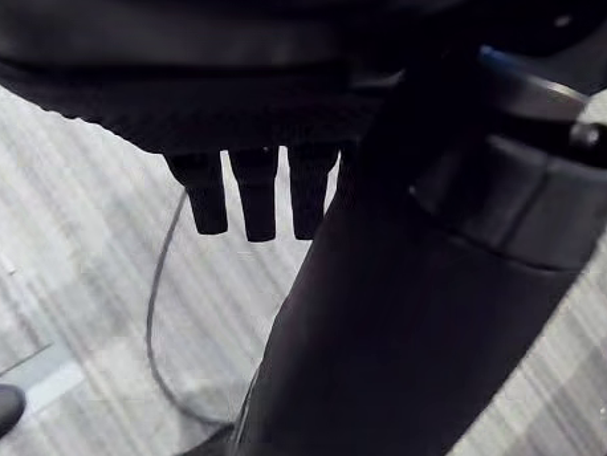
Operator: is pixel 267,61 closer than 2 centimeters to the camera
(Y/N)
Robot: N.
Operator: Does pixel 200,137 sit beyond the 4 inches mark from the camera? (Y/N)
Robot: N.
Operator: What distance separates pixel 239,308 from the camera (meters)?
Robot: 0.590
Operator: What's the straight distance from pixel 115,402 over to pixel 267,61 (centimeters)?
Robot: 59.2
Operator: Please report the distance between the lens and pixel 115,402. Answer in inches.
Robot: 20.6
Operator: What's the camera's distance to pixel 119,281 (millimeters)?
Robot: 547
